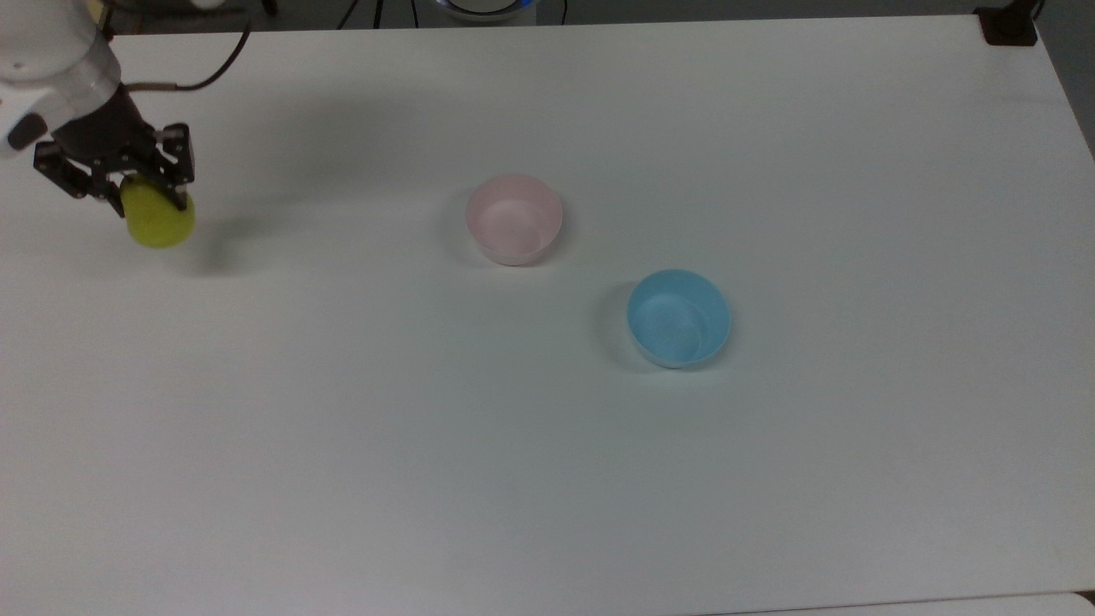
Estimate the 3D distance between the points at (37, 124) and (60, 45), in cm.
6.9
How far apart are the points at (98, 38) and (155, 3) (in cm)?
8.5
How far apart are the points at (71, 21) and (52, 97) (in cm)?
6.2
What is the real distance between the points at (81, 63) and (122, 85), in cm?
7.2
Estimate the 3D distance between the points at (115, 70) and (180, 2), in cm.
11.8
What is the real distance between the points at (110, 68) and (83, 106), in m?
0.039
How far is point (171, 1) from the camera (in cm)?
56.8
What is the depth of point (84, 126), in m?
0.647
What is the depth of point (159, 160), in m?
0.753
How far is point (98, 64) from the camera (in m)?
0.616
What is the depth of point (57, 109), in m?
0.609
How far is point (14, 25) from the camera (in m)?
0.545
